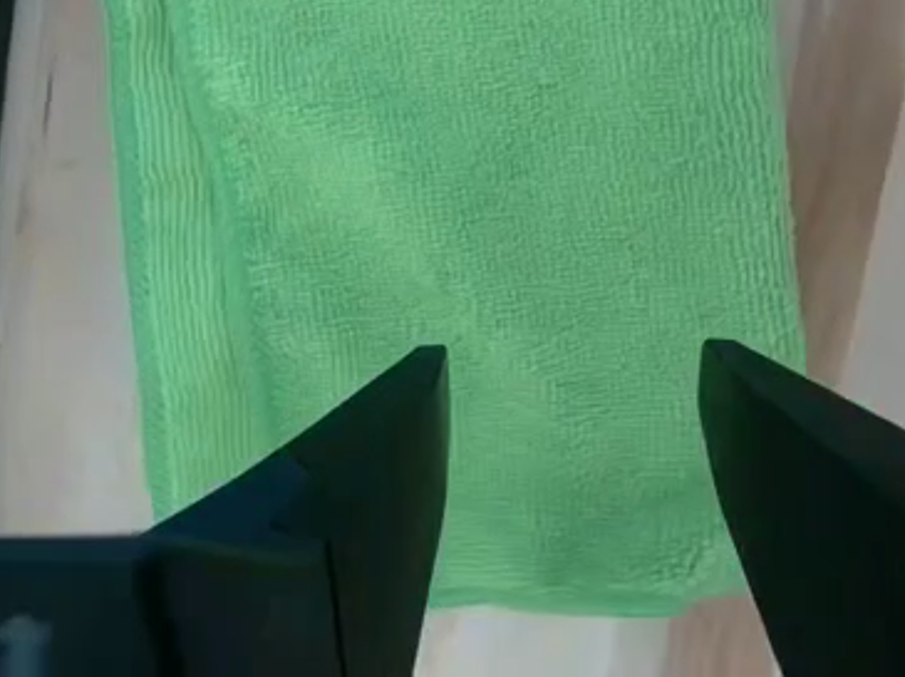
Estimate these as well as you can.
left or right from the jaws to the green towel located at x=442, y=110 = left
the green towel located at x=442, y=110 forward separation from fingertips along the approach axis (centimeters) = 9
